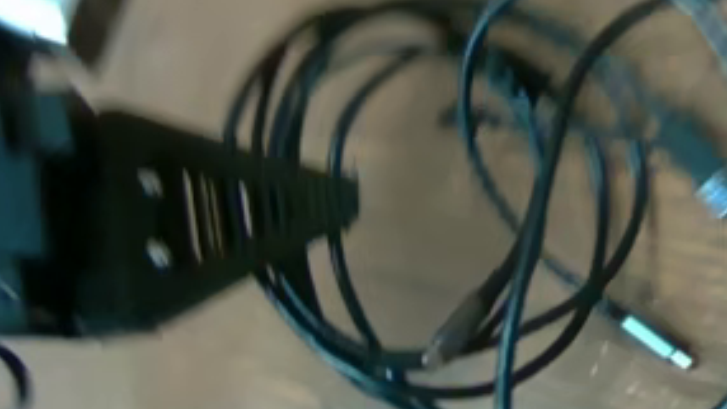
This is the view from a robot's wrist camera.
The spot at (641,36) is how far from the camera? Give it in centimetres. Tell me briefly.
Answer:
About 29.1 centimetres from the camera.
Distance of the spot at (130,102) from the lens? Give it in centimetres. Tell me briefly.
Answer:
93.4 centimetres from the camera.
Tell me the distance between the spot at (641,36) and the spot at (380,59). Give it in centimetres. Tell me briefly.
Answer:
Close to 18.9 centimetres.
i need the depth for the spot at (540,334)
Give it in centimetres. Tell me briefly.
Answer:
About 33.9 centimetres from the camera.
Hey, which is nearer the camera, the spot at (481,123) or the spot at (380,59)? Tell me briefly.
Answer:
It looks like the spot at (481,123) is nearer.
